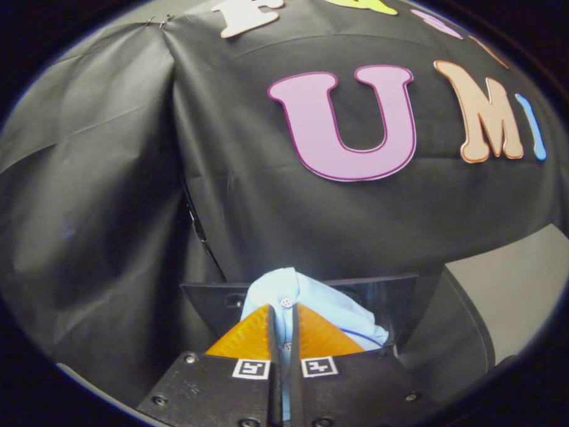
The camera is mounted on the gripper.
Let me know the depth of the spot at (419, 195).
396 millimetres
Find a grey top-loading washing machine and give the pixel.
Not in the image
